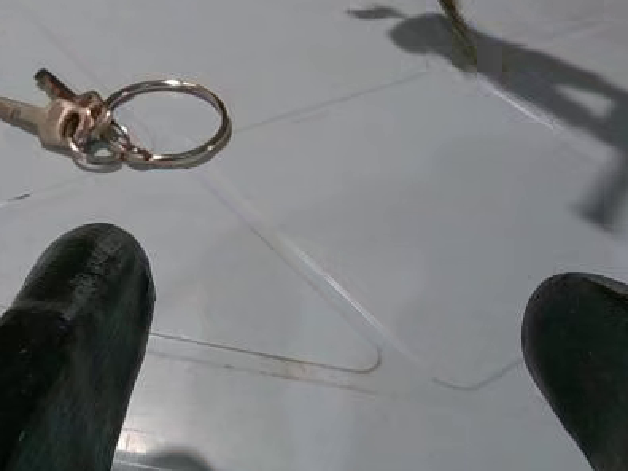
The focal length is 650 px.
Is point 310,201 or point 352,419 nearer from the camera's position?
point 352,419

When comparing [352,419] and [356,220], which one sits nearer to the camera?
[352,419]

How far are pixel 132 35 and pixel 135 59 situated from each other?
16 millimetres

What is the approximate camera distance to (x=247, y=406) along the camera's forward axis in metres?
0.150

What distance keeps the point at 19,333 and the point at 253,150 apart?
5.69 inches

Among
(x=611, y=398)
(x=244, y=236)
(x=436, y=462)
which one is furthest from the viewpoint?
(x=244, y=236)

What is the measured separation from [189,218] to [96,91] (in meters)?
0.059

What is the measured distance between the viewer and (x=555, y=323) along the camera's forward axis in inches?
3.84

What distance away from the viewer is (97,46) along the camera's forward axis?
0.237 m

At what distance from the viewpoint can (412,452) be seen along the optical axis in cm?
14.6

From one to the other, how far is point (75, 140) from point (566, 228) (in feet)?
0.503

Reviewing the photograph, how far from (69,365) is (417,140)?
168mm

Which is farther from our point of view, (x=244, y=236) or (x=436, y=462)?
(x=244, y=236)

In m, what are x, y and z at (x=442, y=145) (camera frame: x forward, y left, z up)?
(0.218, -0.043, 0.030)

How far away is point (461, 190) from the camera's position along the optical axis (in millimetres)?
205

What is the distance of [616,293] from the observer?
0.286ft

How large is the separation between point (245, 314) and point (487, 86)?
136 millimetres

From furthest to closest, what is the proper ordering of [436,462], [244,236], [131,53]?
[131,53] > [244,236] > [436,462]

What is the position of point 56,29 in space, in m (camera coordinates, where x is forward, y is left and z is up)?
(0.243, 0.096, 0.077)

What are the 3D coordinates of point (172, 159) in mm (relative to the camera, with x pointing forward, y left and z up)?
(201, 44, 23)

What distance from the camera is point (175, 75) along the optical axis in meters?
0.231

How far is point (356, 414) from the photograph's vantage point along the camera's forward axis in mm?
151

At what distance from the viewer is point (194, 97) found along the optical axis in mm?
223
